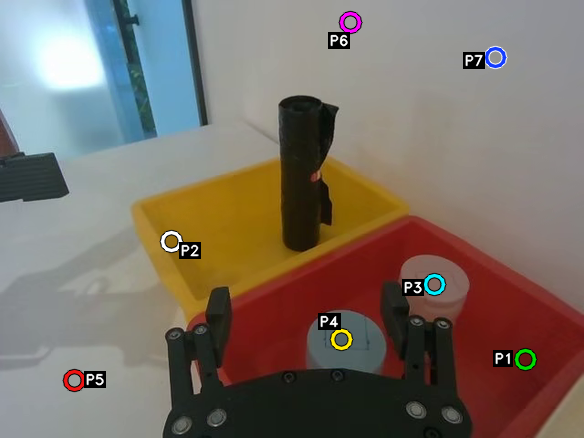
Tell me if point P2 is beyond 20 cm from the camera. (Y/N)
Y
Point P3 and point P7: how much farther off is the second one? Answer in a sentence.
Taking point P3 as the reference, point P7 is farther away by 4.2 cm.
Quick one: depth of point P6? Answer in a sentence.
The depth of point P6 is 41.4 cm.
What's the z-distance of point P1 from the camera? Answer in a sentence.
In camera coordinates, point P1 has a depth of 28.1 cm.
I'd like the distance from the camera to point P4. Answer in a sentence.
The estimated depth of point P4 from the camera is 22.1 cm.
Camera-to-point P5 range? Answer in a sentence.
The distance from the camera to point P5 is 28.8 cm.
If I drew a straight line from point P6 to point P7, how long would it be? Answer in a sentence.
Point P6 and point P7 are 18.0 cm apart.
